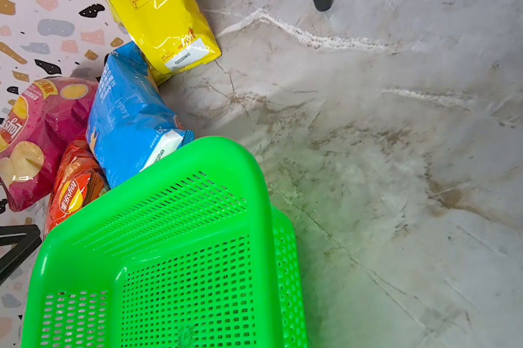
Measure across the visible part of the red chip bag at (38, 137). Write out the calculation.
Actual size ≈ 19.5 cm
Edges: (5, 192), (74, 78)
Size in the image = sqrt((74 - 5)^2 + (192 - 78)^2) = 133 px
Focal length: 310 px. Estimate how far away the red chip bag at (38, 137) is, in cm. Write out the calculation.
Distance = focal length * actual size / size in the image = 310 * 19.5 / 133 = 45.5 cm
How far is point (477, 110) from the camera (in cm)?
21.0
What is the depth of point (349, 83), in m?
0.275
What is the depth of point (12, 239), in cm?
41.1
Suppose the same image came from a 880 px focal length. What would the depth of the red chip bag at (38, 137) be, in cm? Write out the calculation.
Distance = focal length * actual size / size in the image = 880 * 19.5 / 133 = 129.0 cm
